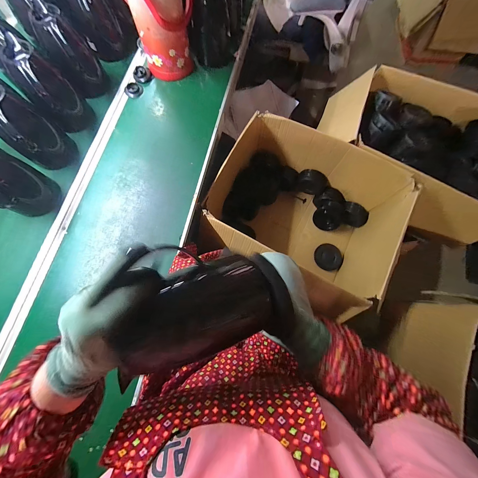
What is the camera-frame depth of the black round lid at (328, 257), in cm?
96.8
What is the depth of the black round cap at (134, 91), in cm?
72.5
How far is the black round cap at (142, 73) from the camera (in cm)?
73.7
